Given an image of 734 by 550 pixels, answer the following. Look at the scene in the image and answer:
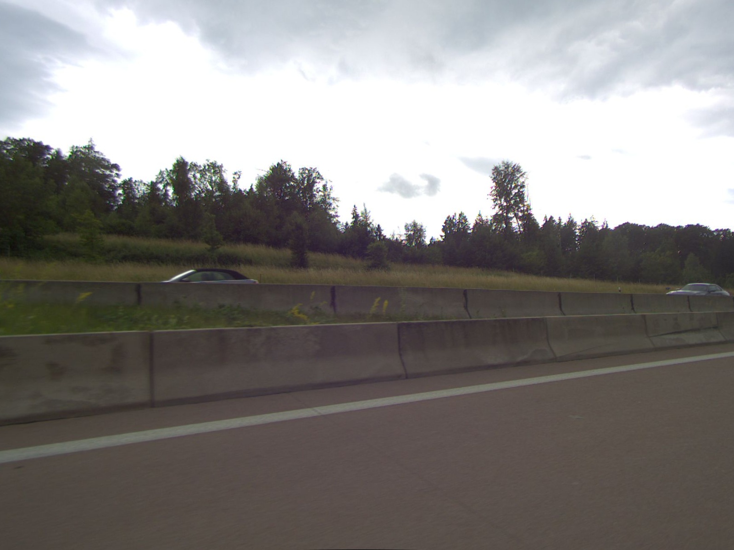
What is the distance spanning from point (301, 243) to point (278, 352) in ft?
112

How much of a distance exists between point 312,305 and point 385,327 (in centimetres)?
224

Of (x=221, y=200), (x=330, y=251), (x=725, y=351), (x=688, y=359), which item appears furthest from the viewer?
(x=221, y=200)

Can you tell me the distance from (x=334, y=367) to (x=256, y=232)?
46.1 metres

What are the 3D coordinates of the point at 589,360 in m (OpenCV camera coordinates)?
(4.12, 1.53, 8.40)

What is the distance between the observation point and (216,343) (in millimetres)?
5587

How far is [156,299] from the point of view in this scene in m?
7.33

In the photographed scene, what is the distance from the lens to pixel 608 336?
385 inches

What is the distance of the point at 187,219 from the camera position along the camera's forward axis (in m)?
55.9

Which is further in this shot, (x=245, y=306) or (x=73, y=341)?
(x=245, y=306)

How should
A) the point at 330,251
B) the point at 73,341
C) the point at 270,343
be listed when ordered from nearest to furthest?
the point at 73,341, the point at 270,343, the point at 330,251

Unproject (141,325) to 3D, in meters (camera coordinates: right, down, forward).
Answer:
(-2.90, 0.62, 5.78)

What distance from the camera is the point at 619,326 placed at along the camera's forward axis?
33.3 ft

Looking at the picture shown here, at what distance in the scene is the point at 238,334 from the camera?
19.0ft

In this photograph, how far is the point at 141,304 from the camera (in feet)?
22.9

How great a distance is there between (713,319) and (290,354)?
12378mm

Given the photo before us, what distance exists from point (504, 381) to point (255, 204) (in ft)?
170

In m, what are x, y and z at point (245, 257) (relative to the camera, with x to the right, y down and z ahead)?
(-10.92, -1.54, 40.43)

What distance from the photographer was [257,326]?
5.98m

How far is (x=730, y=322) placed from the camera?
42.4 ft

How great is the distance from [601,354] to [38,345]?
932 cm

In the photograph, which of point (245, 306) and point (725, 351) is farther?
point (725, 351)

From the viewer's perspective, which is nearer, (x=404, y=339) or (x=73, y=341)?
(x=73, y=341)
